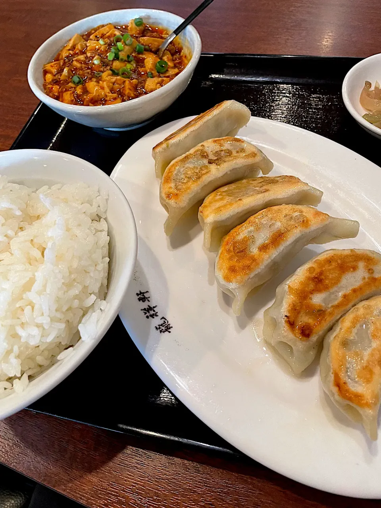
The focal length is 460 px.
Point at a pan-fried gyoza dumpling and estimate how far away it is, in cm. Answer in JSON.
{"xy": [272, 245], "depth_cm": 26.9}
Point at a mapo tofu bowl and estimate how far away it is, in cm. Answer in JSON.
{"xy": [114, 68], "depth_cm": 35.9}
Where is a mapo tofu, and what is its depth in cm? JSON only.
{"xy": [112, 64], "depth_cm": 36.2}
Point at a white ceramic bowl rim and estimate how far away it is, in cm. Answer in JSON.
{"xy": [120, 105], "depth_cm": 32.0}
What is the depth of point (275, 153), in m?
0.333
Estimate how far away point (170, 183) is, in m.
0.301
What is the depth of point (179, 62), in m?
0.371
